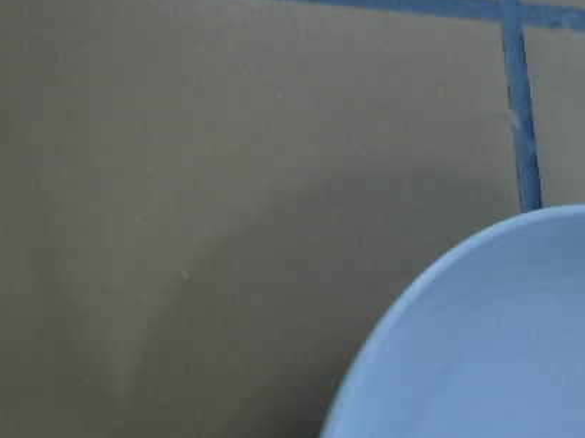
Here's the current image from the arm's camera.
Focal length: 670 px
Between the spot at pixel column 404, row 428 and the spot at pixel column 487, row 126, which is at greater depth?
The spot at pixel column 487, row 126
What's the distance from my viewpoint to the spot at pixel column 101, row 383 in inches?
7.4 inches
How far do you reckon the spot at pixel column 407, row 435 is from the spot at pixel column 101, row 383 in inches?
3.5 inches
